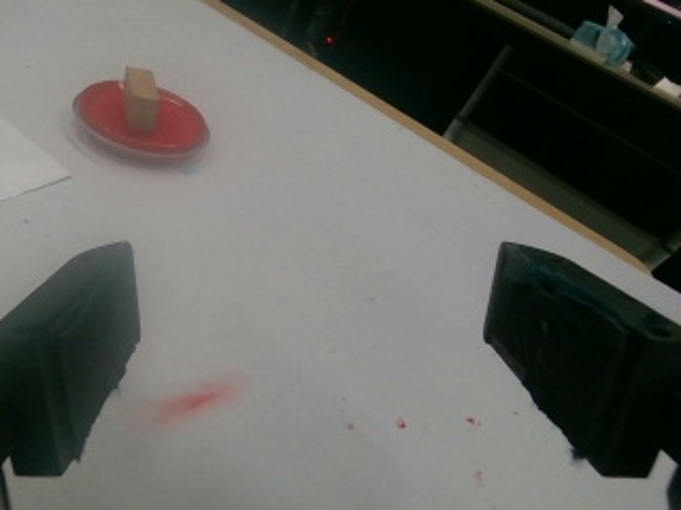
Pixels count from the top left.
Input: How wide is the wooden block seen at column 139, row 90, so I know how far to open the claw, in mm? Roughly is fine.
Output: About 18 millimetres
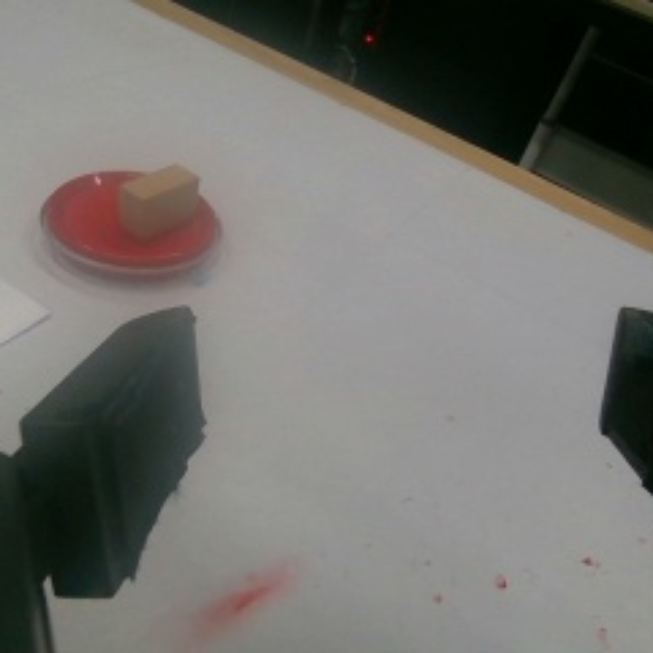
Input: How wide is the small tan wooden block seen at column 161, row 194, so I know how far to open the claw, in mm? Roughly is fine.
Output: About 25 millimetres
